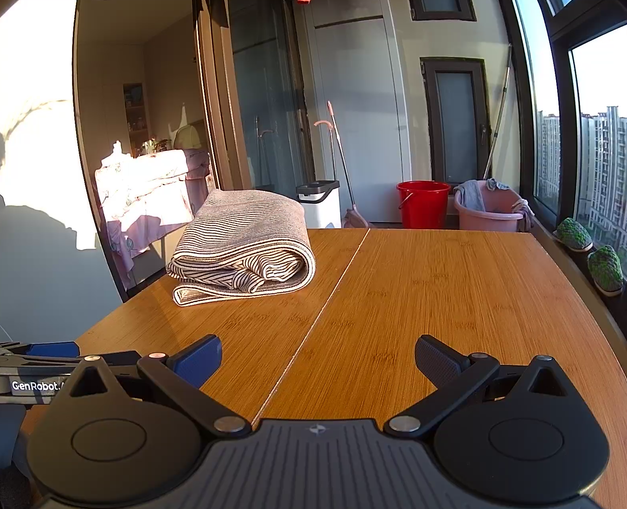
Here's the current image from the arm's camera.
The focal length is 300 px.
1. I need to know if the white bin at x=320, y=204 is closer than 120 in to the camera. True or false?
True.
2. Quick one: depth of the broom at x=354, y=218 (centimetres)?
197.2 cm.
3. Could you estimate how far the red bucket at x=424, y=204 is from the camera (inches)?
66.5 in.
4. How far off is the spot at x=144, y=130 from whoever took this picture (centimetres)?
343.9 cm.
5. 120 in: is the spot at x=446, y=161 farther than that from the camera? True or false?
False.
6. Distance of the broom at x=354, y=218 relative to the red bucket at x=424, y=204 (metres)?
0.486 m.
